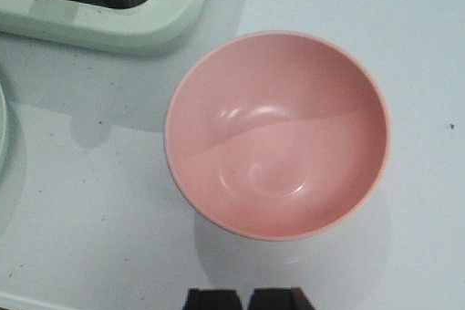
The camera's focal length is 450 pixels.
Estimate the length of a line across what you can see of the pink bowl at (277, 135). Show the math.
Real span ≈ 13.4 cm
Opposite edges: (165, 135), (387, 135)
Span in the image = 387 - 165 = 222 px
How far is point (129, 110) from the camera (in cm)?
34.2
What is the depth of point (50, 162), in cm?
33.3
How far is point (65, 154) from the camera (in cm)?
33.5
